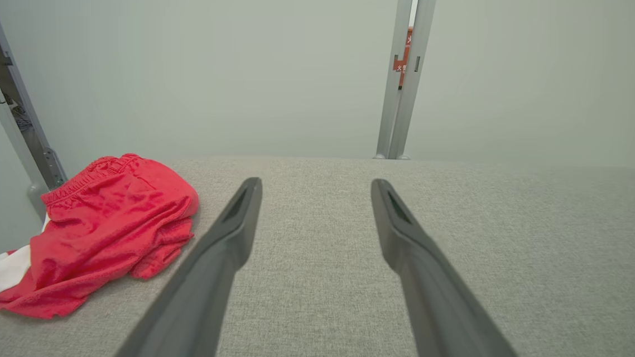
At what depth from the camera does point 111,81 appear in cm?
66.5

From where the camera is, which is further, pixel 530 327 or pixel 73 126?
pixel 73 126

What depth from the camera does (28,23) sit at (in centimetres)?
58.6

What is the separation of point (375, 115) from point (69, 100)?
2.720 feet

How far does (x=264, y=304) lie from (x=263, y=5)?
2.027ft

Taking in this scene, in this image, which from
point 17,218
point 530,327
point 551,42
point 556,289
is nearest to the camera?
point 530,327

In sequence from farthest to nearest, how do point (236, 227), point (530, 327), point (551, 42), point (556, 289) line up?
point (551, 42) → point (556, 289) → point (530, 327) → point (236, 227)

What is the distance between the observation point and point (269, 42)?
0.627m

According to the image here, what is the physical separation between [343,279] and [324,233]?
5.8 centimetres

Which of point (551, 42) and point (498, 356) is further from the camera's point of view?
point (551, 42)

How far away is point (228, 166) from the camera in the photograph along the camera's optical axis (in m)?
0.418

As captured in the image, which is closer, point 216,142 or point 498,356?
point 498,356

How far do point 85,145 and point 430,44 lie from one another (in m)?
0.981

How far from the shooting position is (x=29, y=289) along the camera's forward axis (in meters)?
0.200

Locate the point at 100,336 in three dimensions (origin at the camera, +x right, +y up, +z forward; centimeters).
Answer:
(-16.2, -11.9, 19.2)

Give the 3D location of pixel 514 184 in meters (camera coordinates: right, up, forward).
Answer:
(0.284, -0.008, 0.397)

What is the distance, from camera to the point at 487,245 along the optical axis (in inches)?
11.04

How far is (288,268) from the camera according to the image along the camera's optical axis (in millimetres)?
248

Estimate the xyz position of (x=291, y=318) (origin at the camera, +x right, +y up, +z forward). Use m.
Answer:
(-0.020, -0.108, 0.209)

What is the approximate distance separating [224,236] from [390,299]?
0.625 feet

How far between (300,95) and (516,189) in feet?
1.633

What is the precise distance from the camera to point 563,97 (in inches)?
27.29

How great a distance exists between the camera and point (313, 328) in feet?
0.670
